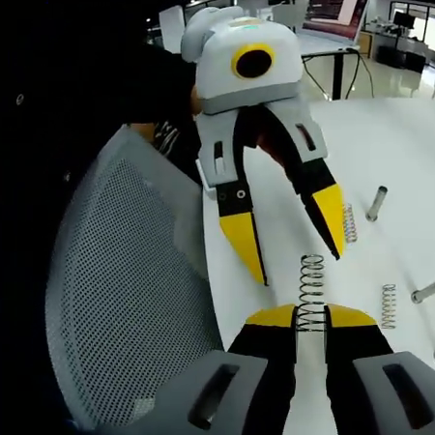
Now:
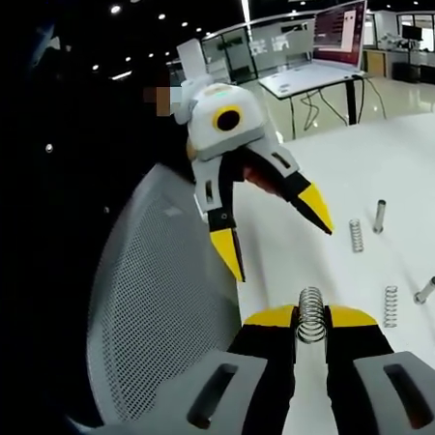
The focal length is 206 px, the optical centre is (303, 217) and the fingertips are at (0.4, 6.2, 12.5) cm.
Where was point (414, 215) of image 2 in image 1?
[410, 205]
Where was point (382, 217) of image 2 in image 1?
[379, 206]
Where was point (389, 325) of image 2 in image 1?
[387, 326]
